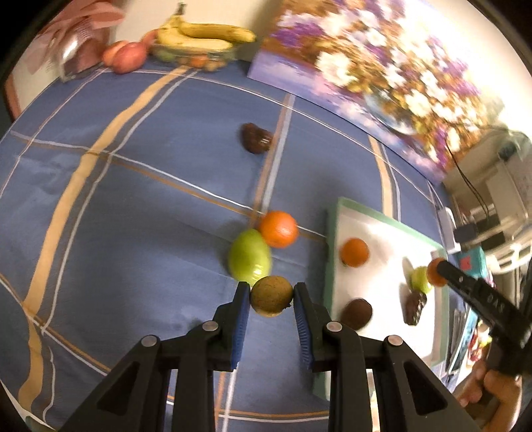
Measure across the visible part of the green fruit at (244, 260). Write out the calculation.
Real size ≈ 3.9 cm
Opposite edges: (229, 271), (267, 245)
Apparent size = √((267 - 229)² + (271 - 245)²) = 46 px
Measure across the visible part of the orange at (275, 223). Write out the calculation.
Real size ≈ 3.5 cm
Opposite edges: (269, 212), (288, 245)
Apparent size = √((288 - 269)² + (245 - 212)²) = 38 px
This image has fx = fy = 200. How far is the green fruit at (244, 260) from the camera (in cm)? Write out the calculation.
Depth = focal length × real size / apparent size = 200 × 3.9 / 46 = 17.0 cm
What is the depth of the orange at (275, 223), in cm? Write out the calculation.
Depth = focal length × real size / apparent size = 200 × 3.5 / 38 = 18.4 cm
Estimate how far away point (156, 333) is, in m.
0.141
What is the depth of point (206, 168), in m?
0.212
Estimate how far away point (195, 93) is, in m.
0.250
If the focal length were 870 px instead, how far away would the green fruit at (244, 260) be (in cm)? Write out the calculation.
Depth = focal length × real size / apparent size = 870 × 3.9 / 46 = 73.8 cm
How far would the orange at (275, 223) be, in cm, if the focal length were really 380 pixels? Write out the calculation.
Depth = focal length × real size / apparent size = 380 × 3.5 / 38 = 35.0 cm
